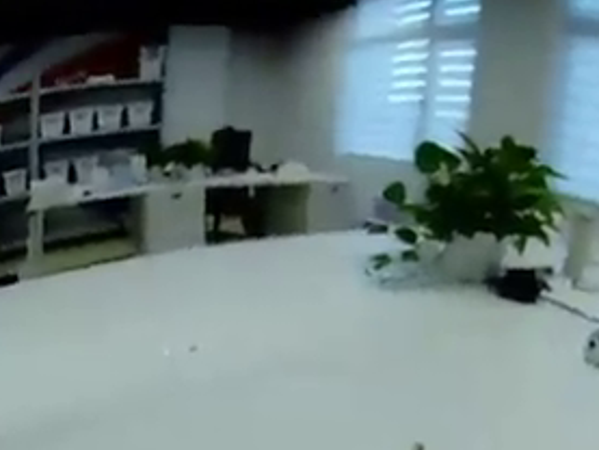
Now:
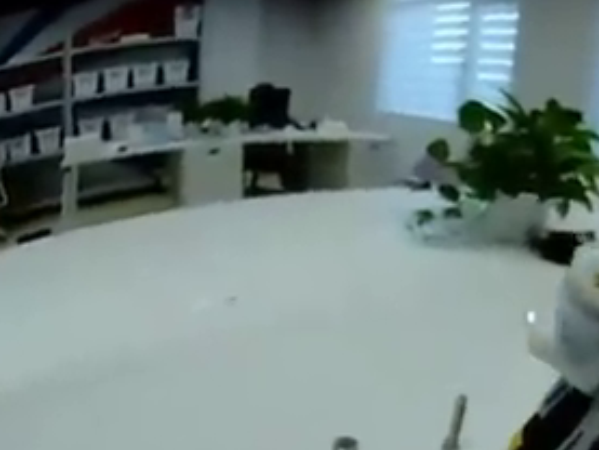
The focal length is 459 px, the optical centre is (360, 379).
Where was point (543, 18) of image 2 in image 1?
[500, 52]
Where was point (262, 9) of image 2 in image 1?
[227, 50]
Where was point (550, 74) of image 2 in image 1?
[507, 108]
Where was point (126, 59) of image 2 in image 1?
[91, 100]
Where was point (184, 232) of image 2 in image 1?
[148, 280]
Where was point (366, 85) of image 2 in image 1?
[326, 126]
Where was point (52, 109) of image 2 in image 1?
[20, 150]
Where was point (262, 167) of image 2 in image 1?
[224, 211]
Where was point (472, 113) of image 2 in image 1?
[428, 154]
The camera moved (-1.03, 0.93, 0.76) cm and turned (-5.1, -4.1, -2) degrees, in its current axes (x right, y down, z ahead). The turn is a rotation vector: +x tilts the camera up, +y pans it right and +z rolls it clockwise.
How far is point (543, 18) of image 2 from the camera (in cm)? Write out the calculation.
In image 1: (500, 52)
Lens distortion: too large to triangulate
Depth by eye ≈ 212.8 cm
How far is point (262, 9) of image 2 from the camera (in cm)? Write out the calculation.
In image 1: (227, 50)
Lens distortion: too large to triangulate
Depth by eye ≈ 413.8 cm
